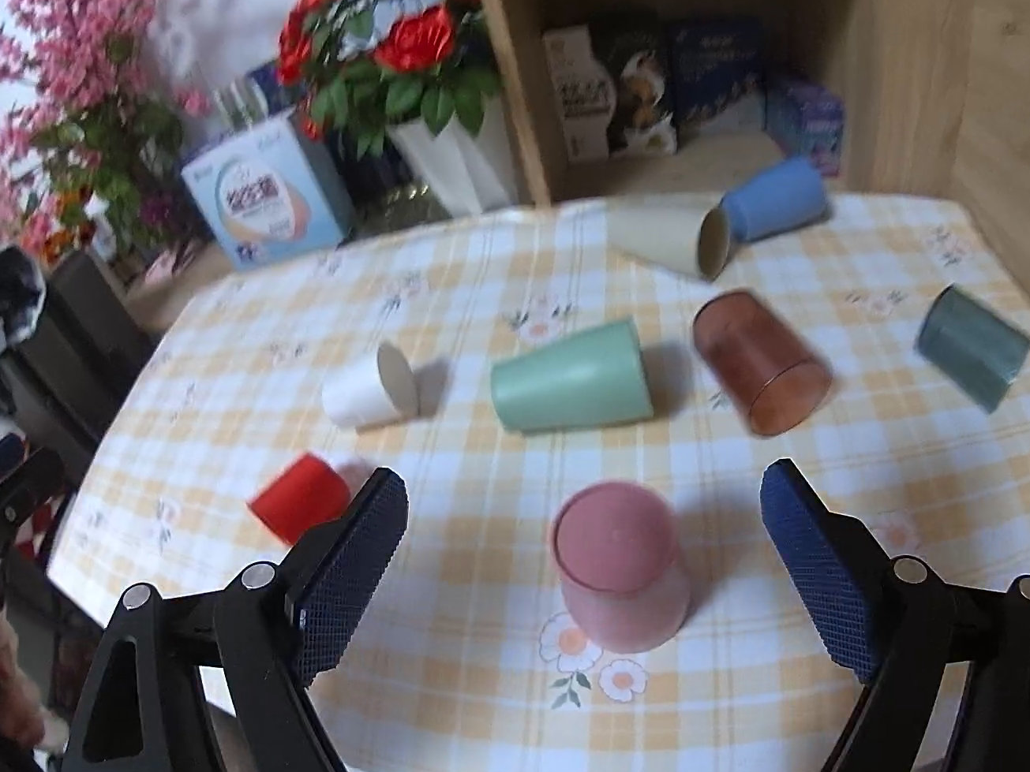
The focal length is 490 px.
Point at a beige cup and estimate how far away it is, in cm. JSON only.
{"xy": [676, 233], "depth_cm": 42.2}
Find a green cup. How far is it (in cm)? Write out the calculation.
Pixel: (585, 378)
Edge pixels: (492, 400), (643, 367)
Size in the image = √((643 − 492)² + (400 − 367)²) = 155 px
Real size ≈ 10.5 cm
Depth = focal length × real size / size in the image = 490 × 10.5 / 155 = 33.2 cm
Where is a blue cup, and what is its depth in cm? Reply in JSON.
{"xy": [786, 197], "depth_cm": 45.5}
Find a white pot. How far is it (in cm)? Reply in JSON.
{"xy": [470, 176], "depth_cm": 55.6}
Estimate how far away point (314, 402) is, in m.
0.427
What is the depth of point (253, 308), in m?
0.586
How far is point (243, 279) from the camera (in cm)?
66.2
